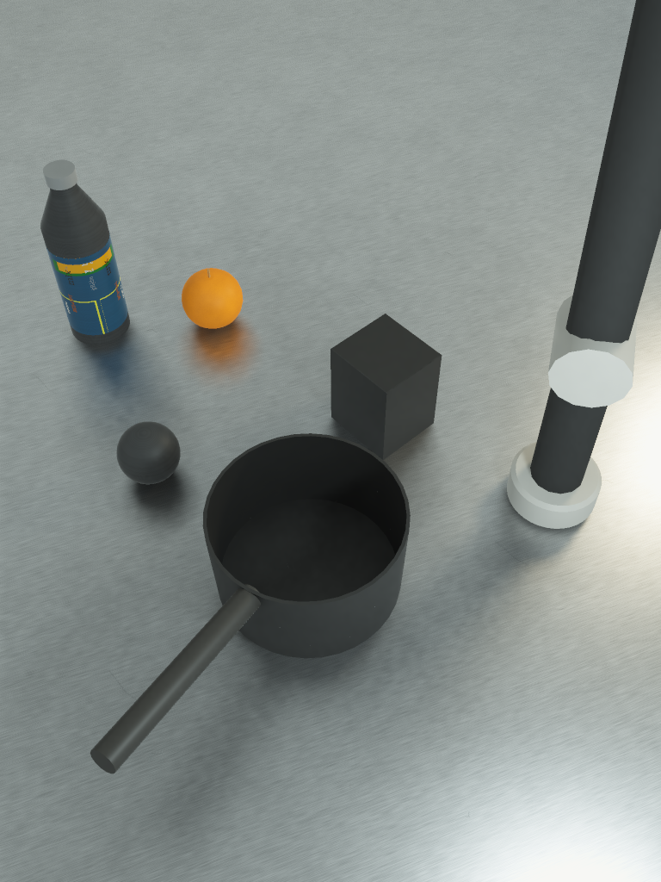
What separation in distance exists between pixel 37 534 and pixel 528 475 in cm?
45.8

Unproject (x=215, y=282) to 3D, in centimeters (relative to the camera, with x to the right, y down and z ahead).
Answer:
(-12.2, -16.8, 100.7)

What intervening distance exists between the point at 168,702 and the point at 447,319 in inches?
22.11

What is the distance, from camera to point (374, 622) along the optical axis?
0.80m

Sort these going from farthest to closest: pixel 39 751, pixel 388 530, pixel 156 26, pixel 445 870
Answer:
pixel 156 26 → pixel 388 530 → pixel 39 751 → pixel 445 870

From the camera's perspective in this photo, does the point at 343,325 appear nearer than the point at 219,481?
No

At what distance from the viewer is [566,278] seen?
1097 mm

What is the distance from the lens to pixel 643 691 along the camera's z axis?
778 mm

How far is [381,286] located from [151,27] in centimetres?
68.6

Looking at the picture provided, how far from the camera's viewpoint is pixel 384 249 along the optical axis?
1.13m

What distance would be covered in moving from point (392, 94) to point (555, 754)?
37.58 inches

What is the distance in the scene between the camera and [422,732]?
29.83 inches

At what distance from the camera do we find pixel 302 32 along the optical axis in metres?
1.46

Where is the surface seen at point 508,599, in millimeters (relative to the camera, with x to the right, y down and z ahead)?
(156, 140, 833)

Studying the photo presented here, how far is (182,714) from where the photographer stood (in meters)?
0.77

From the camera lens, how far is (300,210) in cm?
118.0

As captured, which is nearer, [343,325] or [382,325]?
[382,325]
